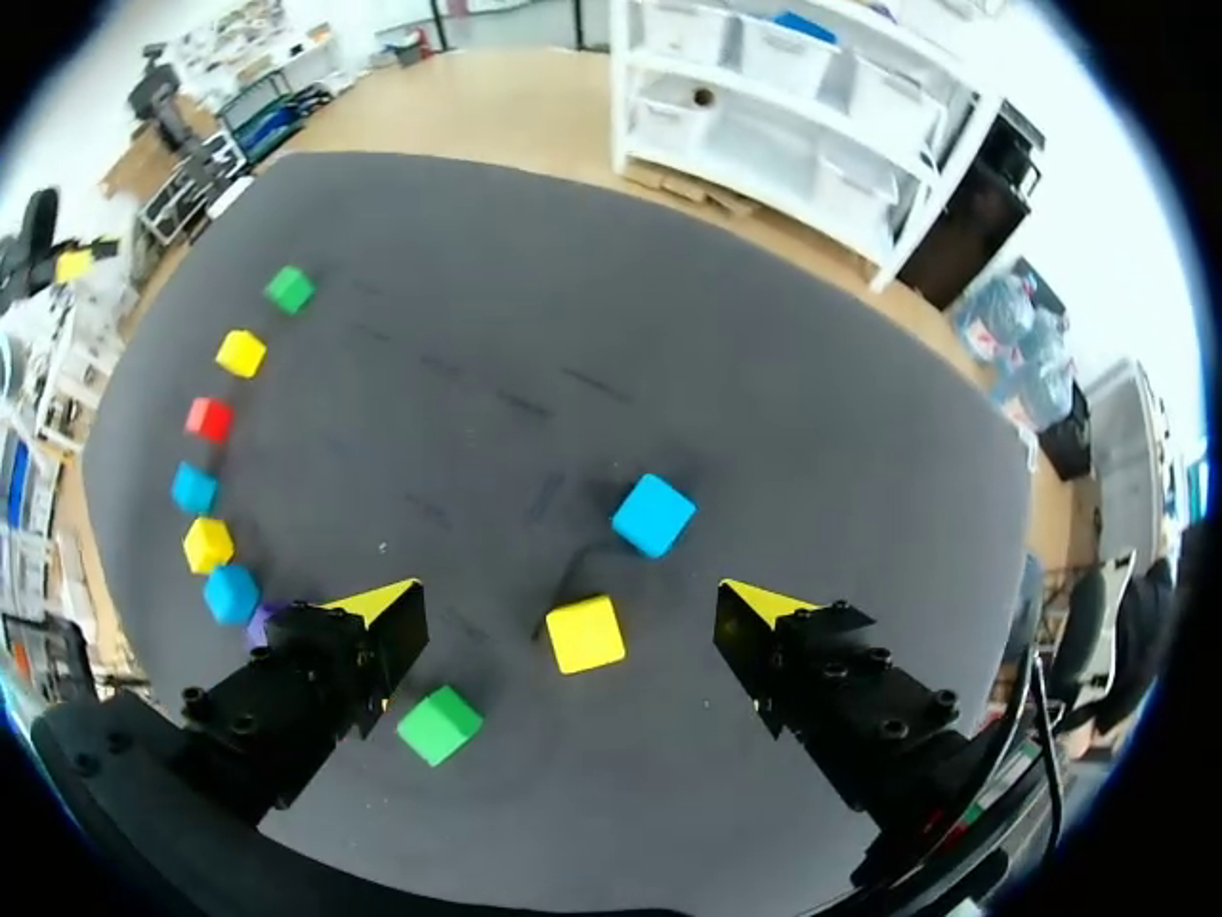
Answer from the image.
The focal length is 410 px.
Q: Picture a shutter sliding down over the image from the top. Which gets covered first: the green cube at pixel 443,721 or the blue cube at pixel 655,511?
A: the blue cube
Q: If the blue cube at pixel 655,511 were turned to face toward the green cube at pixel 443,721, which way would it face in the image, right or left?
A: left
Q: Suppose this photo were printed on window glass so it reads correctly from indoors. Seen from outdoors, is the blue cube at pixel 655,511 to the left or right of the green cube at pixel 443,721?
A: left
Q: Which of the green cube at pixel 443,721 or the blue cube at pixel 655,511 leaves more empty space between itself and the bottom of the image?
A: the blue cube
